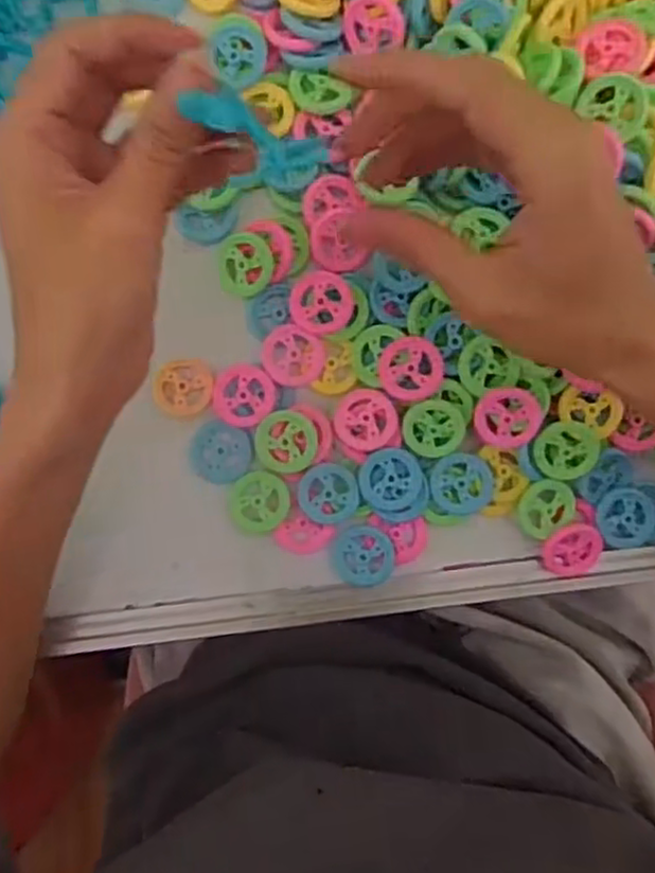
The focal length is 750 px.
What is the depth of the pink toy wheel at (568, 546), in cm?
36.9
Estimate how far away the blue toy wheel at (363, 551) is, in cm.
36.5
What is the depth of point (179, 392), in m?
0.362
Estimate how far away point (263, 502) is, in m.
0.362
